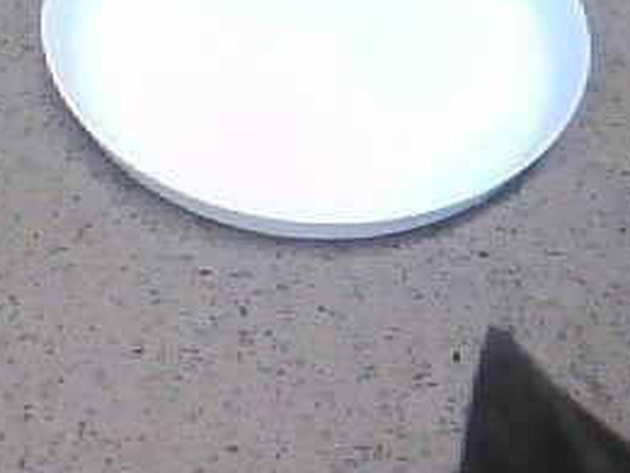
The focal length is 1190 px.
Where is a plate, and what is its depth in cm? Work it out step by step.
Location: (311, 44)
Edges: (44, 46), (590, 46)
Size in the image = 590 - 44 = 546 px
True size ≈ 17.9 cm
Distance from the camera = focal length × true size / size in the image = 1190 × 17.9 / 546 = 39.0 cm
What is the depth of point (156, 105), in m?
0.391
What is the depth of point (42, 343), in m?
0.334
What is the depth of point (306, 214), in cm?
36.1
